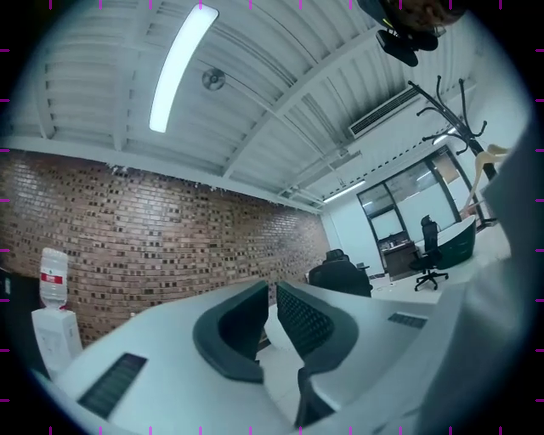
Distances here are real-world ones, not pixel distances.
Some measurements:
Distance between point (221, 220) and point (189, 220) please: Roughly 2.2 ft in a straight line.
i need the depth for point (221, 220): The camera is 9.0 ft from point (221, 220).
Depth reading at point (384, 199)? Depth: 16.4 ft.
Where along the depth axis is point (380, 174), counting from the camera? 16.2 ft.
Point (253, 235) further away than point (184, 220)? Yes.
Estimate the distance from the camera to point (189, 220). It's roughly 7.4 ft from the lens.
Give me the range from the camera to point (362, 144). Roughly 8.8 ft.
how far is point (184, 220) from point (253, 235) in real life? ~5.3 ft
